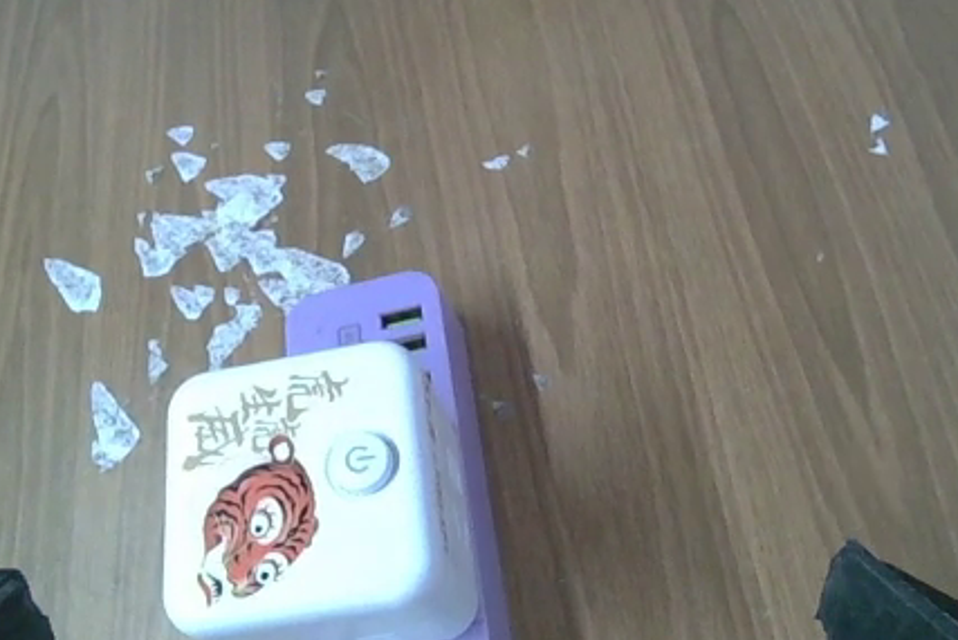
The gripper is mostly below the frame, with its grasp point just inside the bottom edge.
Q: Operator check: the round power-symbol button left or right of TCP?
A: Left
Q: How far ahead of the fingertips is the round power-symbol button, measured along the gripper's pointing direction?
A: 7.3 centimeters
